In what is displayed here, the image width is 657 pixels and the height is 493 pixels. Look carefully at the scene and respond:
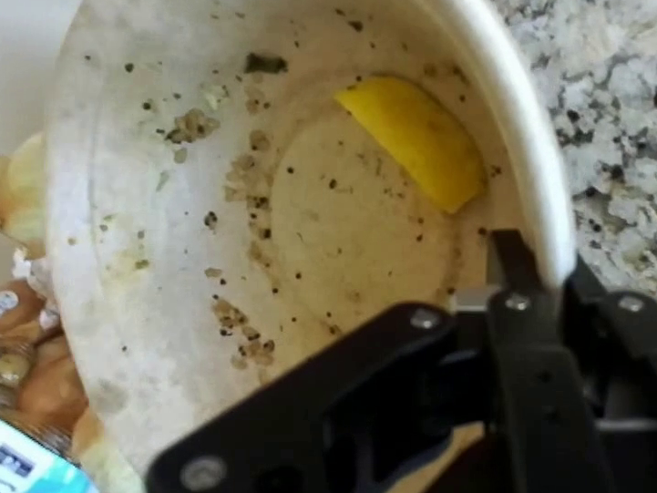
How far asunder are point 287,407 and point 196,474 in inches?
0.65

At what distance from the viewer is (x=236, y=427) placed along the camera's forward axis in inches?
3.78

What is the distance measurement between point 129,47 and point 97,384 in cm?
12.0

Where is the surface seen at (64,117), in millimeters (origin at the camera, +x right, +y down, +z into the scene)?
(-92, -46, 248)

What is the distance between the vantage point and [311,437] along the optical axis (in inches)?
3.72

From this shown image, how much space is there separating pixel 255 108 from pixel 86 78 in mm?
59

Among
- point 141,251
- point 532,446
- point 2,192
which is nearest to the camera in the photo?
point 532,446

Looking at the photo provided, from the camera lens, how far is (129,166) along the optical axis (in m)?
0.260

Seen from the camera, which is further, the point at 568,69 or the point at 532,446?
the point at 568,69

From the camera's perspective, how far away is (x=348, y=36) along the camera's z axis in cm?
22.6

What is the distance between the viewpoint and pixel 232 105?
25.9 cm

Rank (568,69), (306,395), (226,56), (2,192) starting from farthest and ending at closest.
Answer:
(2,192) > (568,69) > (226,56) > (306,395)

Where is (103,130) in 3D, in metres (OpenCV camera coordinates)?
(-0.080, -0.042, 0.252)

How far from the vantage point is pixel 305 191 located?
0.269m

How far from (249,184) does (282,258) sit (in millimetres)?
33

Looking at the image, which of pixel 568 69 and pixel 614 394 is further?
pixel 568 69

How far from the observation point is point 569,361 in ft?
0.318

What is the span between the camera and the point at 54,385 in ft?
1.677

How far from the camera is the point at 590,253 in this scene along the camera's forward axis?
30.4 centimetres

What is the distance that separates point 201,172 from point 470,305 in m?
0.167

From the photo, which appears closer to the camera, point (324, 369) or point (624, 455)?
point (624, 455)

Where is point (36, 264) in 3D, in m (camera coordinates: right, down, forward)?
(-0.225, 0.014, 0.557)

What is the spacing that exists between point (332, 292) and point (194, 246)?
0.189ft
